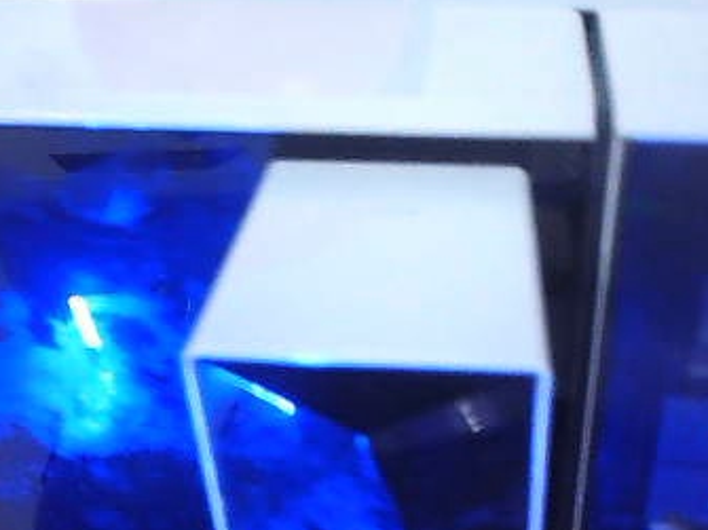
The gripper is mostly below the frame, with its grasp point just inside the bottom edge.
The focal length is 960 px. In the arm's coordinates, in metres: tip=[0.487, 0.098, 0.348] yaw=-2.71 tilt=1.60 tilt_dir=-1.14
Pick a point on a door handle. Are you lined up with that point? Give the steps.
Door handle: pixel (366, 389)
Going straight down, the gripper lands at: (309, 526)
Error right in the image ≈ 0.006 m
Error up in the image ≈ 0.004 m
Image right, in the arm's axes = (cos(yaw), sin(yaw)) = (cos(-2.71), sin(-2.71)) = (-0.908, -0.418)
Image up, in the arm's axes = (-sin(yaw), cos(yaw)) = (0.418, -0.908)
Move = error right · image right + error up · image up = 0.006 · (-0.908, -0.418) + 0.004 · (0.418, -0.908) = (-0.004, -0.006) m
Goal = tip + move = (0.487, 0.098) + (-0.004, -0.006) = (0.483, 0.092) m
Distance to move = √((-0.004)² + (-0.006)²) = 0.007 m
Lined up (within 0.02 m)? 0.007 < 0.02, so yes
